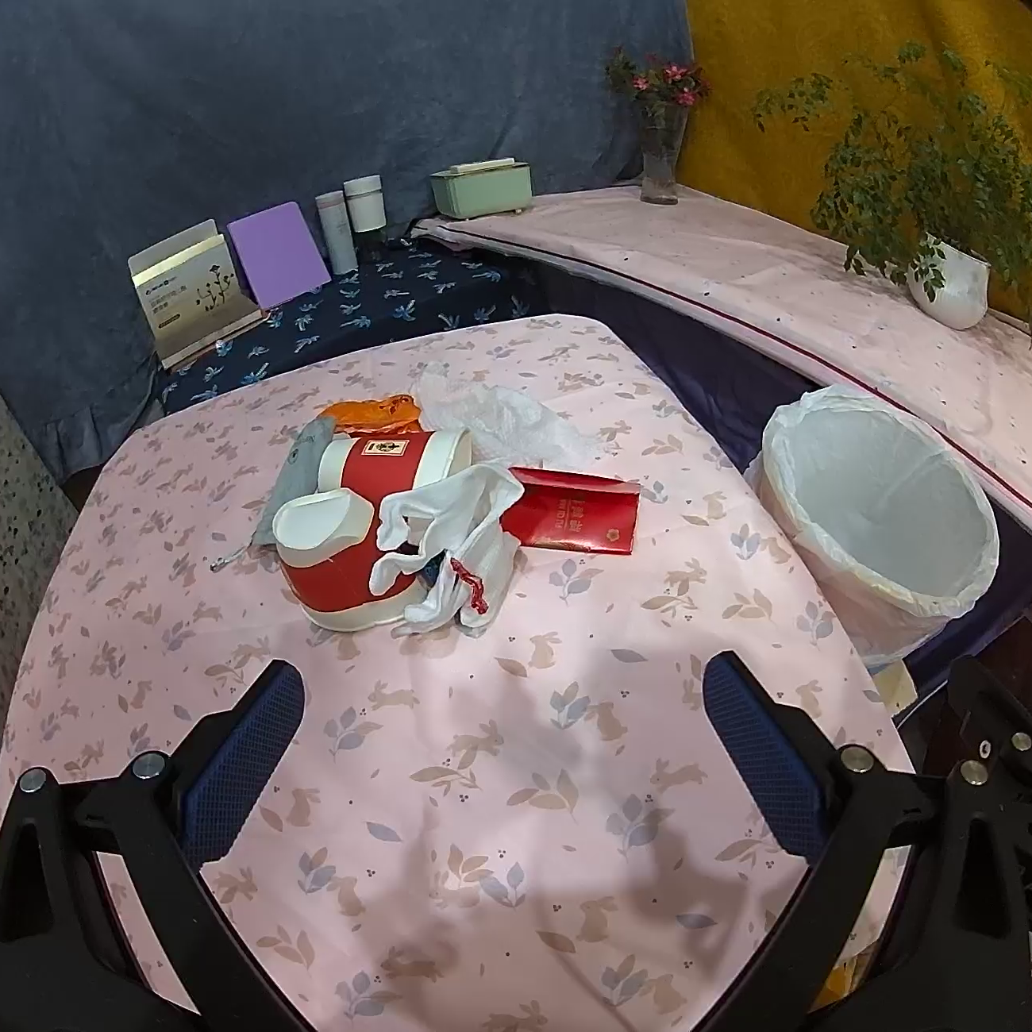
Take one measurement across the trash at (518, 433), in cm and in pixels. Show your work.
True size ≈ 14.9 cm
Opposite edges: (414, 396), (593, 461)
Apparent size = sqrt((593 - 414)^2 + (461 - 396)^2) = 190 px
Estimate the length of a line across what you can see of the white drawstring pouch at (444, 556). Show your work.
True size ≈ 8.1 cm
Opposite edges: (438, 627), (451, 476)
Apparent size = sqrt((451 - 438)^2 + (627 - 476)^2) = 152 px
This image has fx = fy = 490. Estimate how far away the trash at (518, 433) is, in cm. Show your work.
Depth = focal length * true size / apparent size = 490 * 14.9 / 190 = 38.4 cm
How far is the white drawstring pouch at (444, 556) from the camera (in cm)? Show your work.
Depth = focal length * true size / apparent size = 490 * 8.1 / 152 = 26.1 cm
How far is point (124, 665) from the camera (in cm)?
28.3
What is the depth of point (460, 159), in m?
0.92
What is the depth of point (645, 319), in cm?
78.0
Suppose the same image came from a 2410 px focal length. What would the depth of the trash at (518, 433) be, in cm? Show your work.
Depth = focal length * true size / apparent size = 2410 * 14.9 / 190 = 189.0 cm
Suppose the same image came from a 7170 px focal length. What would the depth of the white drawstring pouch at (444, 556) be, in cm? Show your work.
Depth = focal length * true size / apparent size = 7170 * 8.1 / 152 = 382.1 cm
